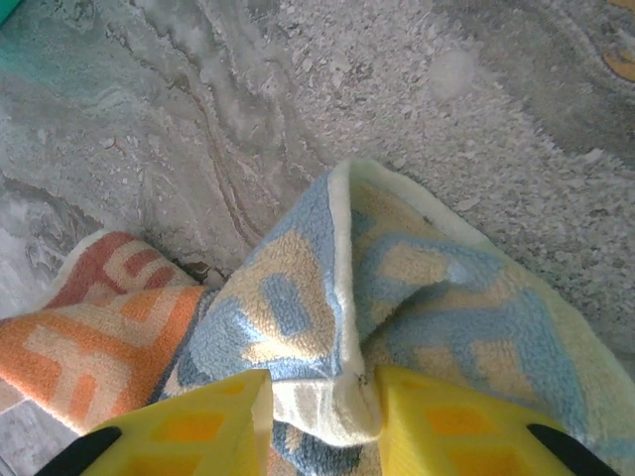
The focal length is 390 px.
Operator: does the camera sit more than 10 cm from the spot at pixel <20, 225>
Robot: yes
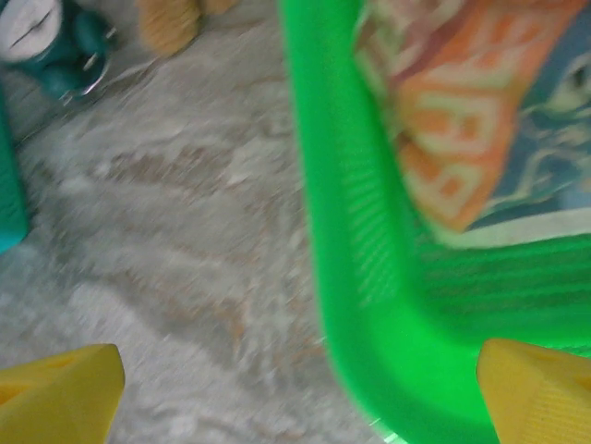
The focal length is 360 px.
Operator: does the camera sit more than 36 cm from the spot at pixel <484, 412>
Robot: no
